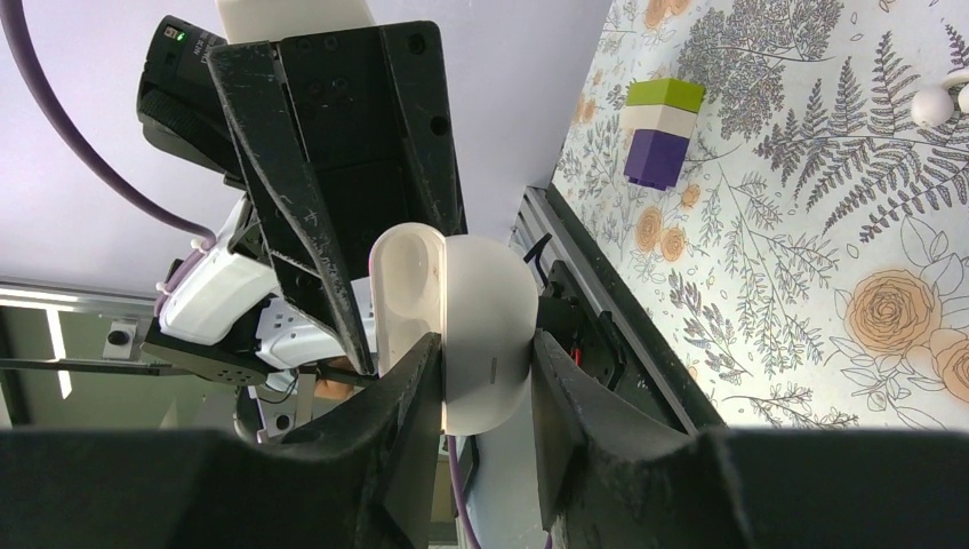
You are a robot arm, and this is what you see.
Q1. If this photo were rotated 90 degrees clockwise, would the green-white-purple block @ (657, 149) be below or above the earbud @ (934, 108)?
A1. above

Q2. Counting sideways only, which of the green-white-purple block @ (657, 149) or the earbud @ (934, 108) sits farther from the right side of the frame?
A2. the green-white-purple block

